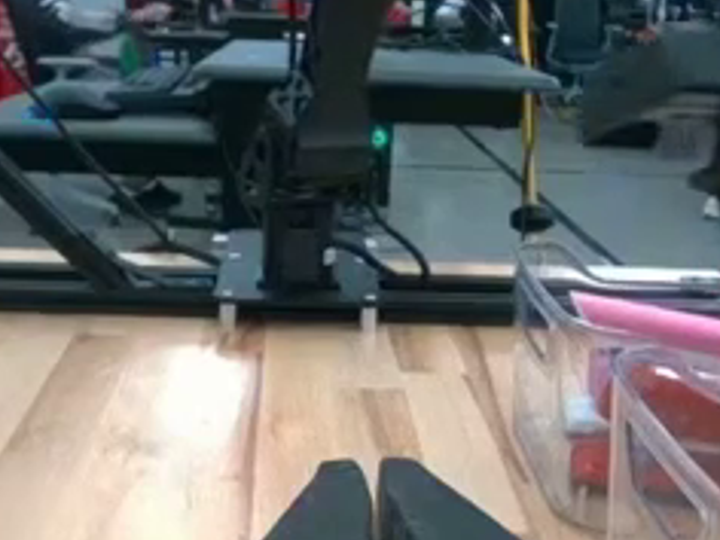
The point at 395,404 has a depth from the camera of 24.4 inches.
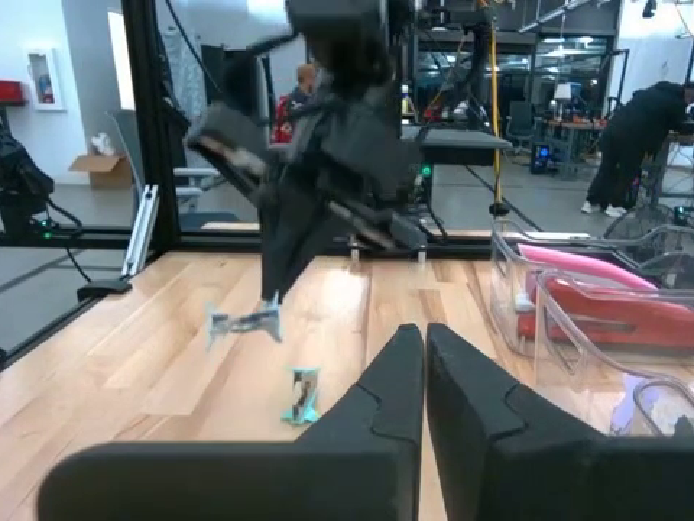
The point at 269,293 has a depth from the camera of 13.1 inches.
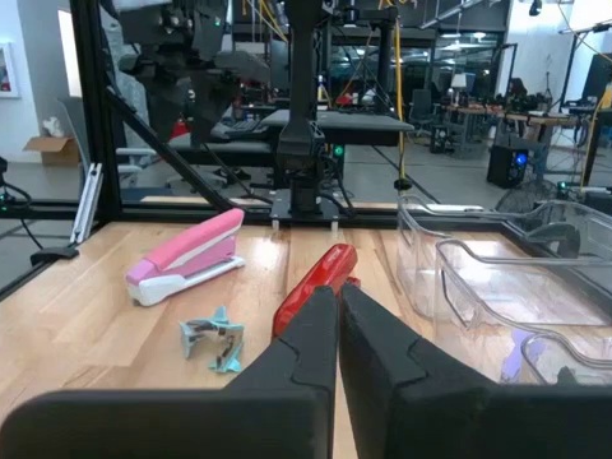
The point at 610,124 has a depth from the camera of 139.7 inches.
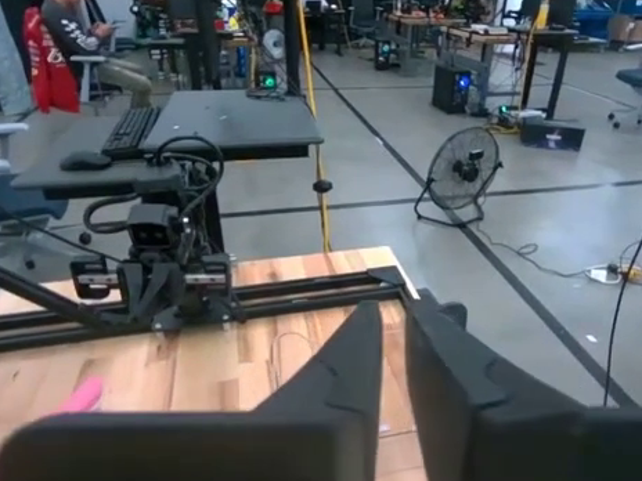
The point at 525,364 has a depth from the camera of 69.9 inches.
